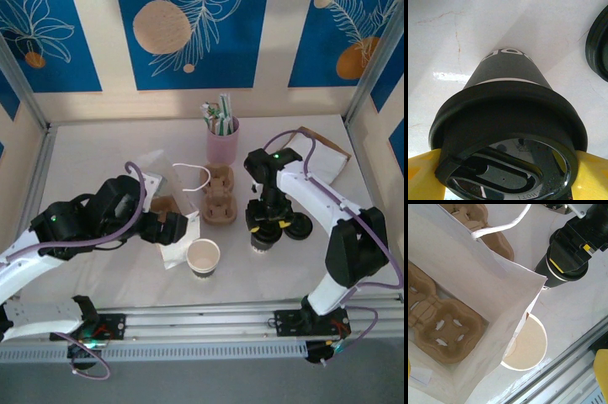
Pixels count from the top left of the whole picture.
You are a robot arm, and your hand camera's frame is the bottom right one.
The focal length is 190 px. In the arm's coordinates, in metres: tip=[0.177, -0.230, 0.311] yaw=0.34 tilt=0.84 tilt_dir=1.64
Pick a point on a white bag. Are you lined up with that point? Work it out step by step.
White bag: pixel (465, 272)
Spot straight below the gripper: (460, 359)
Offset right in the picture ≈ -0.010 m (as if seen from straight overhead; perspective puts the point's pixel right of the landing spot)
Offset up in the picture ≈ 0.107 m
Picture right, in the arm's axes = (cos(yaw), sin(yaw)) = (cos(0.34), sin(0.34)) = (0.943, 0.333)
Picture up, in the arm's axes = (-sin(yaw), cos(yaw)) = (-0.333, 0.943)
Move = offset right × picture right + offset up × picture up = -0.010 × (0.943, 0.333) + 0.107 × (-0.333, 0.943) = (-0.045, 0.098) m
Goal = tip + move = (0.177, -0.230) + (-0.045, 0.098) = (0.132, -0.132) m
Distance to move = √((-0.045)² + 0.098²) = 0.108 m
Lined up (within 0.02 m)? 0.108 ≥ 0.02, so no
